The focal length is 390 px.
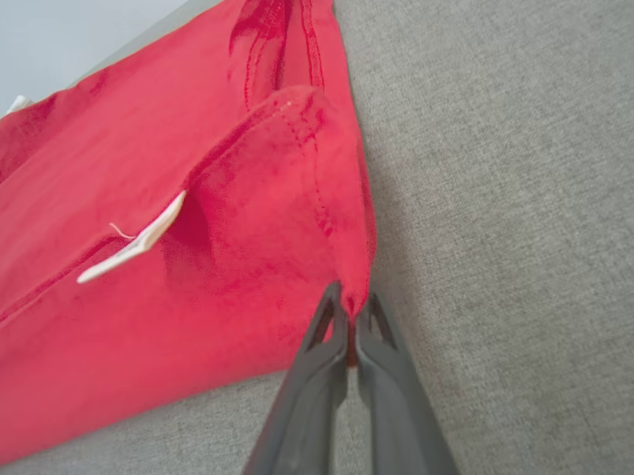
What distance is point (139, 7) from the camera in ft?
1.828

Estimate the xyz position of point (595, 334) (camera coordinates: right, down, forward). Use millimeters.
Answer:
(70, 24, 87)

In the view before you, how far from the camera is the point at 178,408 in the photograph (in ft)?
0.477

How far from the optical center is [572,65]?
0.397 ft

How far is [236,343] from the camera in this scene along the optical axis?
0.138 m

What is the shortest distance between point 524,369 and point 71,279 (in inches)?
7.38

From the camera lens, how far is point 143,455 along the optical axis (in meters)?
0.138

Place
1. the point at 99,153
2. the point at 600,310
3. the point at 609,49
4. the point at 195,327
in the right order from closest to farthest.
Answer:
the point at 600,310 < the point at 609,49 < the point at 195,327 < the point at 99,153

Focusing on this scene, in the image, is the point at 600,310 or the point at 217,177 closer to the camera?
the point at 600,310

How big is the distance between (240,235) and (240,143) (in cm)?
3.2

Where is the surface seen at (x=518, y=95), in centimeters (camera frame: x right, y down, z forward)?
(6.6, -4.7, 12.6)

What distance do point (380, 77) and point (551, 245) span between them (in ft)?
0.330

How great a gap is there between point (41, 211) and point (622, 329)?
27.9 centimetres

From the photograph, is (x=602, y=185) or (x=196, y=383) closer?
(x=602, y=185)

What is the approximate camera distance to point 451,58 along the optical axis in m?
0.149

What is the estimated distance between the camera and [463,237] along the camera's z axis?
11.4 cm

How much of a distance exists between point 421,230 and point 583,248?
0.152 feet

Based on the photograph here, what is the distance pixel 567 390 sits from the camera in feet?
0.282

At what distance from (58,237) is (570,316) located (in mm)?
231

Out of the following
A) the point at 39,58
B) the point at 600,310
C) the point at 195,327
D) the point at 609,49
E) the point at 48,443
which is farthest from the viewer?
the point at 39,58

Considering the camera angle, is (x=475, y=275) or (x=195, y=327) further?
(x=195, y=327)

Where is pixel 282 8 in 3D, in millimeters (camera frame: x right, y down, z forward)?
(-17, -122, 225)

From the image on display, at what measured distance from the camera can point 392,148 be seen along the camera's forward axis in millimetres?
143
